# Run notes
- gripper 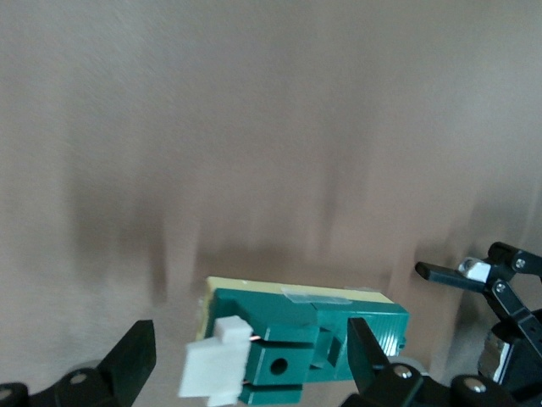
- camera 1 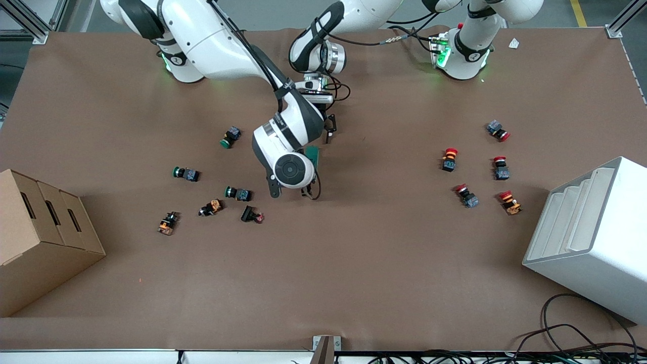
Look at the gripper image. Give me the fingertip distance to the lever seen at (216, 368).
~3cm.

